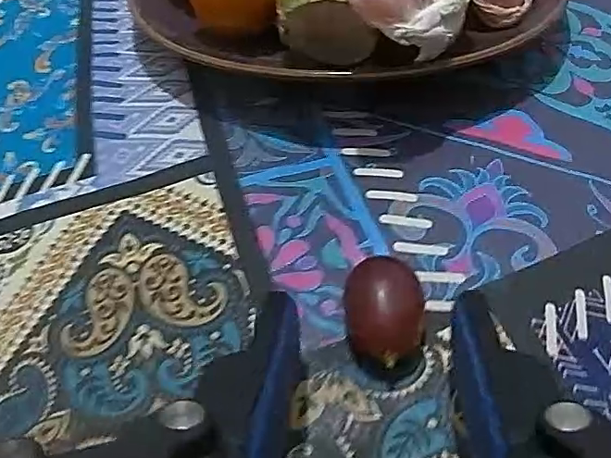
Which is nearest the camera out of the dark purple round fruit at column 383, row 301 and the colourful quilt at column 18, row 229? Answer: dark purple round fruit
Could you tell me the width of the dark purple round fruit at column 383, row 301 in meters? Leave out the unit. Answer: 0.018
What is the longest measurement of the dark purple round fruit at column 383, row 301 in meters? Leave out the unit. Answer: 0.027
Camera-to-brown plate at column 156, row 0 range in meters? Leave out the unit. Answer: 0.221
Please give distance of the colourful quilt at column 18, row 229 from the dark purple round fruit at column 383, row 301. I need it in meters. Leave out the unit. Answer: 0.121
